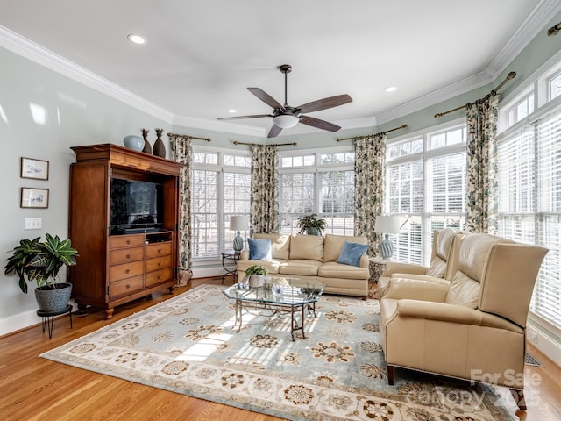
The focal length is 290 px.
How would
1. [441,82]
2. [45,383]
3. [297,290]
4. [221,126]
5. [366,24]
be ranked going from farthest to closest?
[221,126] > [441,82] > [297,290] > [366,24] > [45,383]

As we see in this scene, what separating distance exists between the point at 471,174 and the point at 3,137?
5.50 meters

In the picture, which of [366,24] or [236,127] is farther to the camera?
[236,127]

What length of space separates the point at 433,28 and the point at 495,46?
3.02 feet

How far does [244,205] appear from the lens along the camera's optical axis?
20.2 feet

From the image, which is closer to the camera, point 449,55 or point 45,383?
point 45,383

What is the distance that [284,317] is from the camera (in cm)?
355

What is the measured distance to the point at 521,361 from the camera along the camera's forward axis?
1862 millimetres

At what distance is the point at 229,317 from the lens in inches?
139

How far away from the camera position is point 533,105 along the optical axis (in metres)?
2.96

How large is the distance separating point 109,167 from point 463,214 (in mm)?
4791

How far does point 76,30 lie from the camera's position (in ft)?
9.57

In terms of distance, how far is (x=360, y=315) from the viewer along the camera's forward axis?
12.0ft

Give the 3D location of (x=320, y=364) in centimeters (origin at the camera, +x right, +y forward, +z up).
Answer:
(34, 245, -131)

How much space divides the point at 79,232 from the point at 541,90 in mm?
5366

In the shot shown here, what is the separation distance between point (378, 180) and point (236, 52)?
3299 millimetres

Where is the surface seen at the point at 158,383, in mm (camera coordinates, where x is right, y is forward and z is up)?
(-920, 2158, -1303)

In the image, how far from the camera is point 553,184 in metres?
2.58

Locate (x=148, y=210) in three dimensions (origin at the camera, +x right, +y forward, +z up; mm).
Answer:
(-2075, 4512, -7)

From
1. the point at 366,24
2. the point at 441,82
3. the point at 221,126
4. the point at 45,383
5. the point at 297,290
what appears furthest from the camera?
the point at 221,126

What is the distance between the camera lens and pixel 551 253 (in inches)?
103

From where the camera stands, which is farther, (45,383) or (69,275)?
(69,275)

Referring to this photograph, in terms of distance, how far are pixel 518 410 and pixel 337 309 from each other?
7.11 feet
